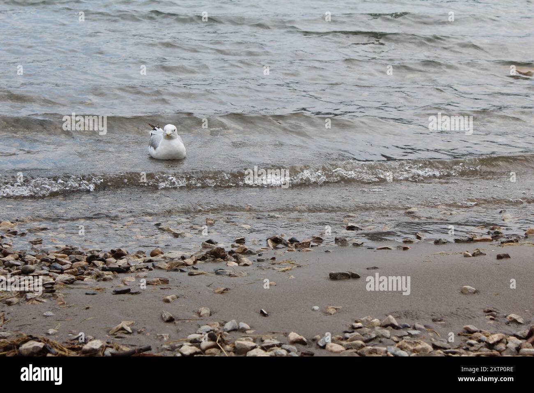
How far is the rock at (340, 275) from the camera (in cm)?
441.0
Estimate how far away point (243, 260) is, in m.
4.844
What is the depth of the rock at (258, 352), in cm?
322.3
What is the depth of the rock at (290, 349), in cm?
329.3
